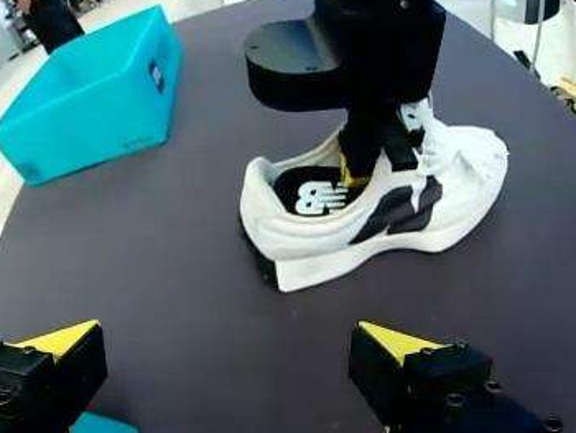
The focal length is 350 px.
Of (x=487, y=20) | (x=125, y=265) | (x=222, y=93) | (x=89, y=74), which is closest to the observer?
(x=125, y=265)

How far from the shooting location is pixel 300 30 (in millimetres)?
201

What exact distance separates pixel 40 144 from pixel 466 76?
0.709 metres

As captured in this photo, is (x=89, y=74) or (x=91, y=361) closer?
(x=91, y=361)

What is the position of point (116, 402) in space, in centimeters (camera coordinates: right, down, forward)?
(-15.7, 18.5, 27.3)

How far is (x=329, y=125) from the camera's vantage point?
0.464m

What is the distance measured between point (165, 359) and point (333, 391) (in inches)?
6.22

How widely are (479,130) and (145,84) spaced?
1.502 feet

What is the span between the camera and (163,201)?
0.431 meters

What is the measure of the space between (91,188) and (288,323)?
379 mm

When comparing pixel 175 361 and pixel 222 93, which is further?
pixel 222 93

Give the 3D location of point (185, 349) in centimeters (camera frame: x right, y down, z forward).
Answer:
(-9.3, 12.8, 30.4)

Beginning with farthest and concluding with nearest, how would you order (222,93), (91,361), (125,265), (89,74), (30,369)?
1. (89,74)
2. (222,93)
3. (125,265)
4. (91,361)
5. (30,369)

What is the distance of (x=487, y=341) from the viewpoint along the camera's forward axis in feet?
0.846

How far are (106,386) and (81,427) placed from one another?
100mm

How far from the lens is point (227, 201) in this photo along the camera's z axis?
41.1 cm

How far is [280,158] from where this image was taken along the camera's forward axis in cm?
44.0

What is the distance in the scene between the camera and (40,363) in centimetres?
6.2

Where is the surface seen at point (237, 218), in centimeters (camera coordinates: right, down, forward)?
(-5.7, 0.2, 39.3)

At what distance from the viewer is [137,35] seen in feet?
2.221

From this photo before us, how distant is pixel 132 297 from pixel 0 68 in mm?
7950

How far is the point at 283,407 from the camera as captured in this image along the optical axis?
25.9cm

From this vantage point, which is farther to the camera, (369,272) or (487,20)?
(487,20)
